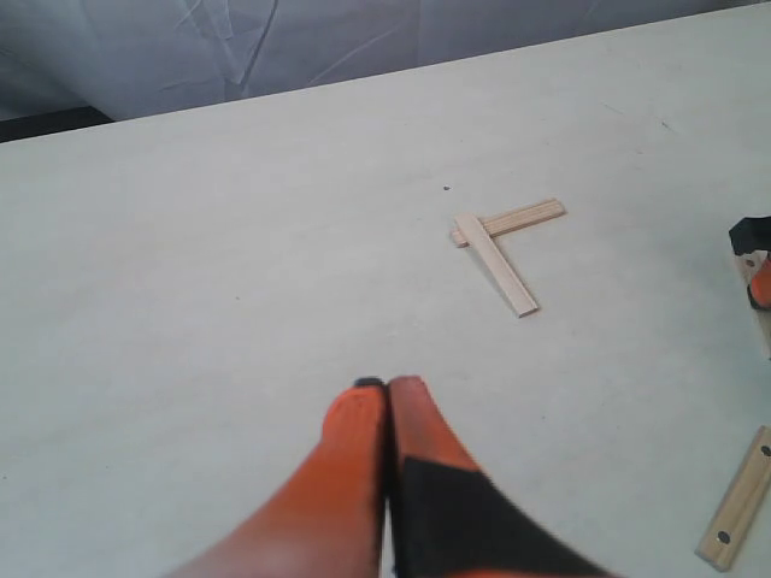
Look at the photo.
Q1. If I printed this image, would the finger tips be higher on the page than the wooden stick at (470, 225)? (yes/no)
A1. No

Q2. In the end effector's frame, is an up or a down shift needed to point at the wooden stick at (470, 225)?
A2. Down

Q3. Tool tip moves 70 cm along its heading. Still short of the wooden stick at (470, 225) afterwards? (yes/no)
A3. No

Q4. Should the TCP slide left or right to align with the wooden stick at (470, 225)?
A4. Right

